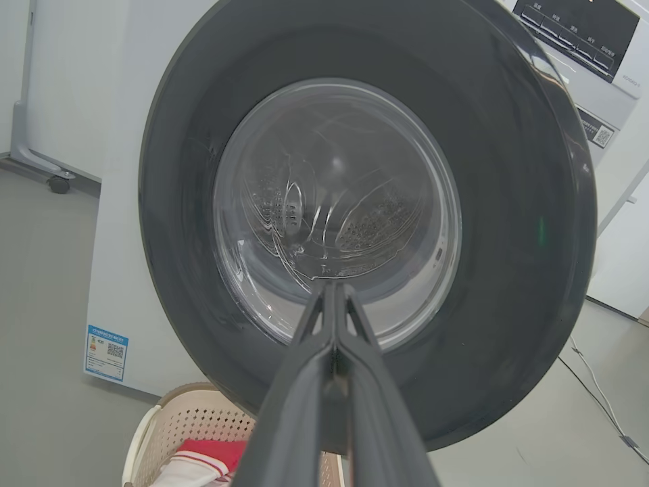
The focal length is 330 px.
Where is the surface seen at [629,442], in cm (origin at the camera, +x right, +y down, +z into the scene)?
(116.3, 75.8, 110.8)

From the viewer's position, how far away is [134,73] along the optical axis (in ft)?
1.17

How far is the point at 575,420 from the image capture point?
1.11 meters

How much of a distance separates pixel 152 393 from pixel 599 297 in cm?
347.9

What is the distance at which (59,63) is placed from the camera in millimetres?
860

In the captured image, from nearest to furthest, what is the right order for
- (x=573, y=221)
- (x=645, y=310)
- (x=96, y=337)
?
1. (x=573, y=221)
2. (x=96, y=337)
3. (x=645, y=310)

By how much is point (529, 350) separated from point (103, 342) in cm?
58.5

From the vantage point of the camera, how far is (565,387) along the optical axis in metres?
1.29

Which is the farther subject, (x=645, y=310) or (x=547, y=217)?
(x=645, y=310)

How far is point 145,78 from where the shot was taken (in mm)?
359

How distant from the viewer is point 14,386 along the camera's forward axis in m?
0.45

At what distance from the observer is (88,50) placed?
83.5 centimetres

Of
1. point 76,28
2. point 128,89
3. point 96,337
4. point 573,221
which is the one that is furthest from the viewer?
point 76,28

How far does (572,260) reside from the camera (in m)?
0.22

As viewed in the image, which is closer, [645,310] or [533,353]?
[533,353]

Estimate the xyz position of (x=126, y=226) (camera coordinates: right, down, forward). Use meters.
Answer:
(-0.264, -0.023, 0.448)

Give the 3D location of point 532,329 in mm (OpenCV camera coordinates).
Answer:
(157, 64, 236)

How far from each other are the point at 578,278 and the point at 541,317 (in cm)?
3.8

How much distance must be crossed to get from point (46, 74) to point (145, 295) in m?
0.80

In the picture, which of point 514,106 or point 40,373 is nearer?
point 514,106

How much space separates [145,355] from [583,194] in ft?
1.96

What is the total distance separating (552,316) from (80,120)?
1.16 m

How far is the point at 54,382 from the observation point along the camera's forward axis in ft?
1.60
